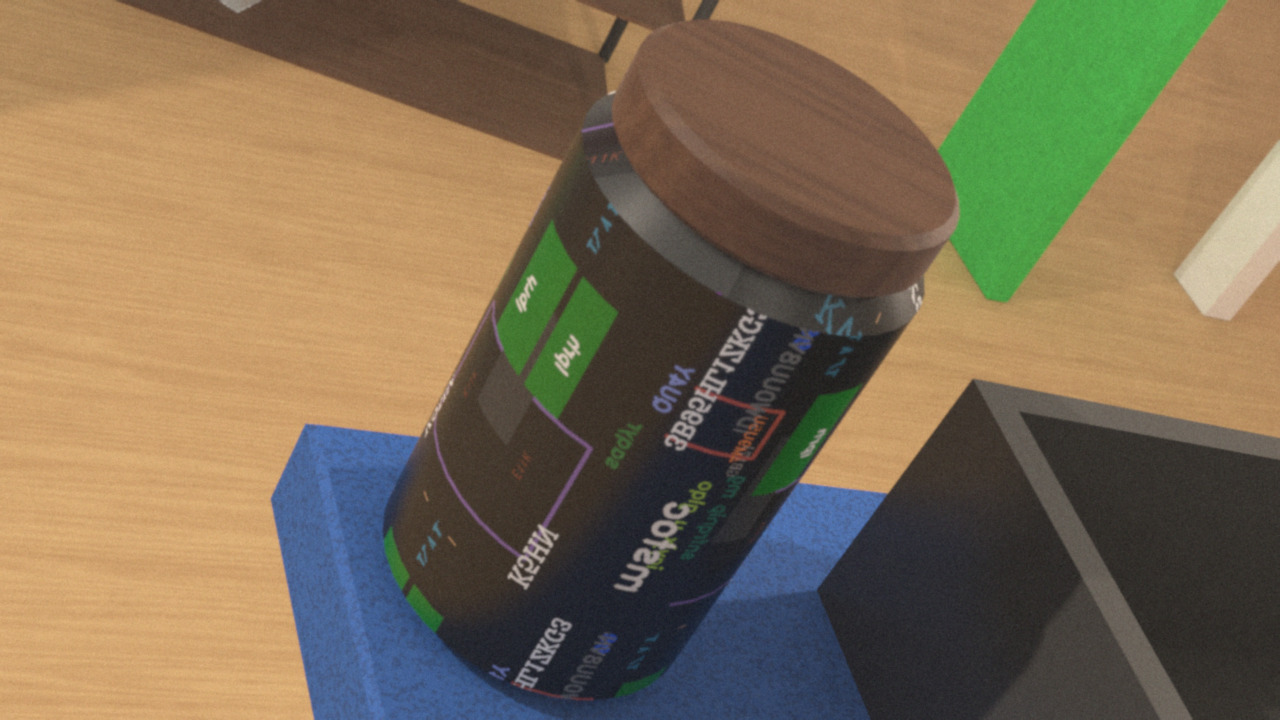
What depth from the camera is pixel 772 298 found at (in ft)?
1.06

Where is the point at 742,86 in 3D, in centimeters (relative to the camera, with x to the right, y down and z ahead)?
(1.9, -5.1, 34.1)

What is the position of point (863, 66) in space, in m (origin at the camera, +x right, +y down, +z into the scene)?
(0.373, -0.490, 3.038)

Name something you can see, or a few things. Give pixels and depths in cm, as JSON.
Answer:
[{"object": "jar", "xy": [664, 357], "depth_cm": 33.1}]

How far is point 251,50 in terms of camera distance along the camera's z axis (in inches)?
88.08

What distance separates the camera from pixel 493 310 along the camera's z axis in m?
0.36

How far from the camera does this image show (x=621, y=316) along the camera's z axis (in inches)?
13.05

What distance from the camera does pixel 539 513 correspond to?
1.171 ft

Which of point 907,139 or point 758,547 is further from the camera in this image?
point 758,547

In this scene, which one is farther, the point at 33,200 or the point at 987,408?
the point at 33,200

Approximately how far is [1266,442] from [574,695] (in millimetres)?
195

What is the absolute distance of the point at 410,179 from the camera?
218.0 centimetres

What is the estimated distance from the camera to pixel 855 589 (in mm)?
446

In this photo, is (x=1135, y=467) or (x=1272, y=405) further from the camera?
(x=1272, y=405)

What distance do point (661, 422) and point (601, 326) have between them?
21 millimetres

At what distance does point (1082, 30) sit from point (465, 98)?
853 mm

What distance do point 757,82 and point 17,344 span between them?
4.811ft

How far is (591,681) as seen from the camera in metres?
0.38
